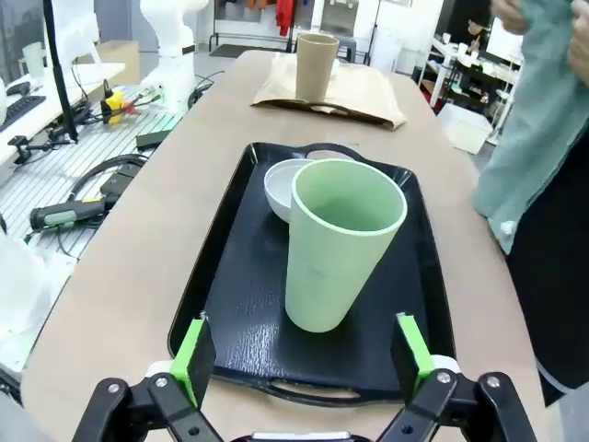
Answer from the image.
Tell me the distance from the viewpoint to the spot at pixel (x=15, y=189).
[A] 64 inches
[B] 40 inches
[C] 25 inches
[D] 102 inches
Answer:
[C]
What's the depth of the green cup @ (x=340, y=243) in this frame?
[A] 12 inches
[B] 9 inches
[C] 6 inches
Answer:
[B]
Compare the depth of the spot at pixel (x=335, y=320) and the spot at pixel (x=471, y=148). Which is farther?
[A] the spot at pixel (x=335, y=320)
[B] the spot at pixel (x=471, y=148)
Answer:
[B]
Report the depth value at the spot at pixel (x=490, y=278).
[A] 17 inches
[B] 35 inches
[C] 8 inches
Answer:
[A]
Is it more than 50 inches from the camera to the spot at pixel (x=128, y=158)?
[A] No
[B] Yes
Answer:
[A]
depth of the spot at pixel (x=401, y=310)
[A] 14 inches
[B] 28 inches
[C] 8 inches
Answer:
[A]
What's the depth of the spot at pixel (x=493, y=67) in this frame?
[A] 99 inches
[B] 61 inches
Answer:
[A]
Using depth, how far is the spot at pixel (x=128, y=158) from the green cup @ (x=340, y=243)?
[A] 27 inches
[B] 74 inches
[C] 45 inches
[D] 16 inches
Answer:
[A]
